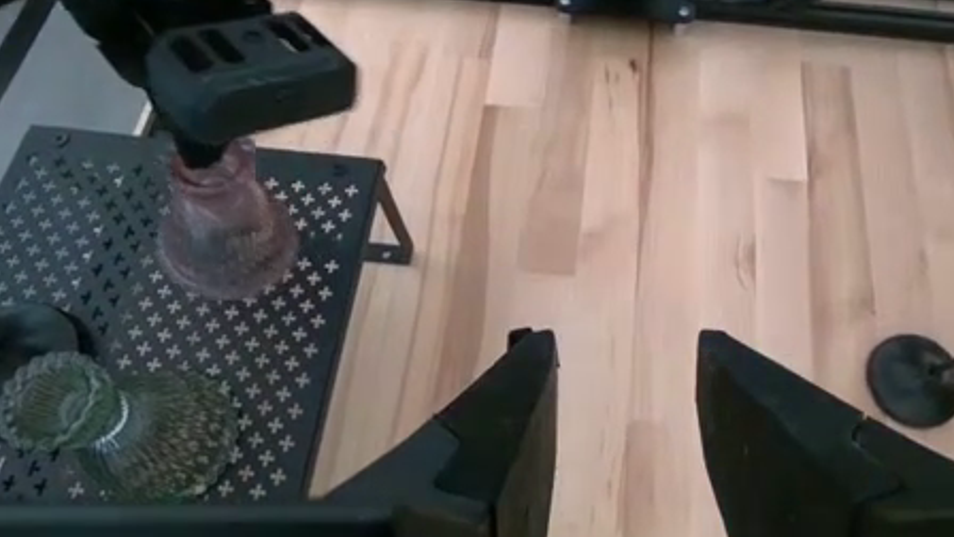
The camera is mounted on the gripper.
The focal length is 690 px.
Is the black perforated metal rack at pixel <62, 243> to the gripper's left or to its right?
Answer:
Left
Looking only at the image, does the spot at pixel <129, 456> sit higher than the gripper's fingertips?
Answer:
No
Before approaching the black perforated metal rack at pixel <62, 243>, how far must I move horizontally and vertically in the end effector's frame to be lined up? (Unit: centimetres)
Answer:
Left by 29.7 cm and down by 7.4 cm
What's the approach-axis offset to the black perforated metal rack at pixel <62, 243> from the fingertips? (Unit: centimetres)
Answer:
26.6 cm
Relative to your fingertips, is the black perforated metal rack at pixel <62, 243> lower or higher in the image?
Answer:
Higher
